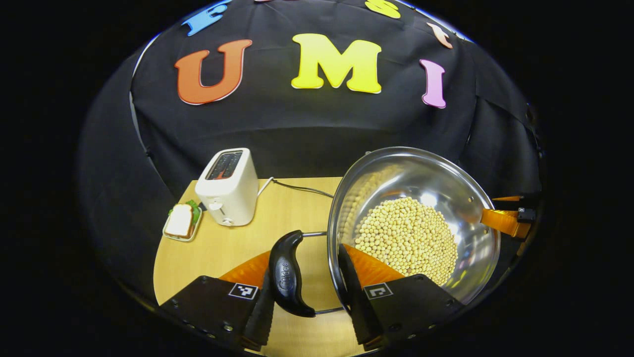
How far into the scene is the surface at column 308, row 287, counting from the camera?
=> 11.0 inches
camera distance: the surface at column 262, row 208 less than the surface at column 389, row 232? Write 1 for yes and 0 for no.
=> 0
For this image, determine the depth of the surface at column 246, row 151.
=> 17.3 inches
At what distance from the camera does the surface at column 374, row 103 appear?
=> 21.1 inches
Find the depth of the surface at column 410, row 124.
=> 22.8 inches
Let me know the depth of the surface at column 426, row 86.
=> 17.6 inches
